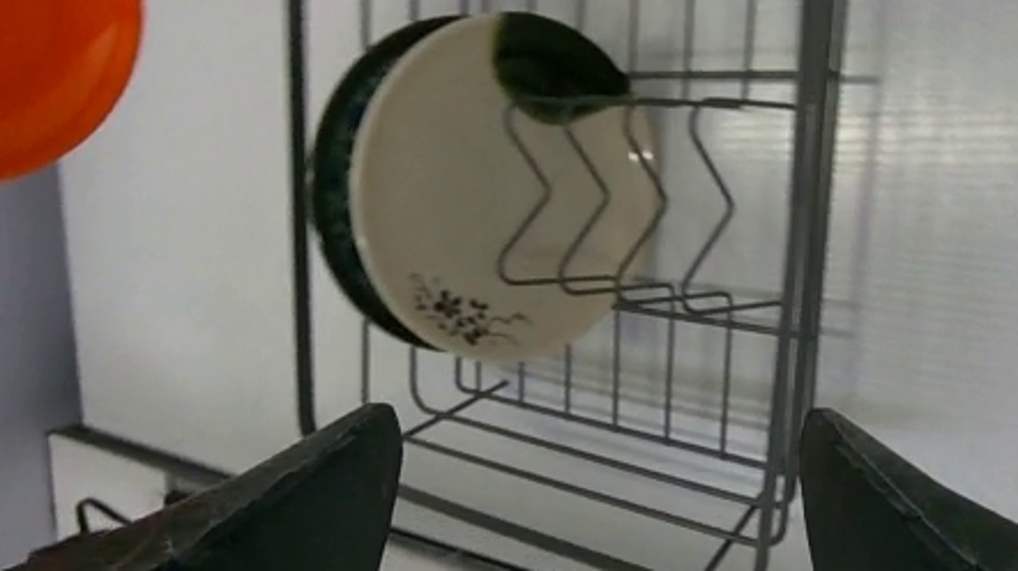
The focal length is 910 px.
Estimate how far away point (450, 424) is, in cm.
53.9
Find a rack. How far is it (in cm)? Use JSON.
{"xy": [680, 443], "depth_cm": 44.8}
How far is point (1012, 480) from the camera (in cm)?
36.5
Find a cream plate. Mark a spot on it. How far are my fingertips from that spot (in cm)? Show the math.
Where the fingertips would meet: pixel (595, 425), depth ≈ 14.9 cm
Cream plate: pixel (443, 194), depth ≈ 37.0 cm
Ahead = object depth − fingertip depth = 37.0 − 14.9 = 22.1 cm
Right of the fingertips ≈ -7.1 cm
Down from the fingertips ≈ -6.6 cm
Total distance = √(ahead² + right² + down²) = √(22.1² + (-7.1)² + (-6.6)²) = 24.1 cm
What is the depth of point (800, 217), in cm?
40.0
